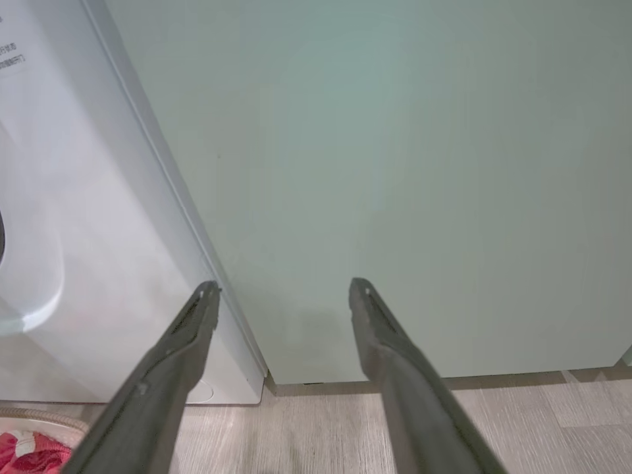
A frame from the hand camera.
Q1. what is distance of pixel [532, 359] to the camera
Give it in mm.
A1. Around 394 mm

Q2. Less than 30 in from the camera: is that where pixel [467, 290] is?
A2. Yes

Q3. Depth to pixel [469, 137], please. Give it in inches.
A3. Around 8.3 in

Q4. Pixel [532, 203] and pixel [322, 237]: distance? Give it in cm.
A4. Around 15.4 cm

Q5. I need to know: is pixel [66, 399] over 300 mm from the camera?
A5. Yes

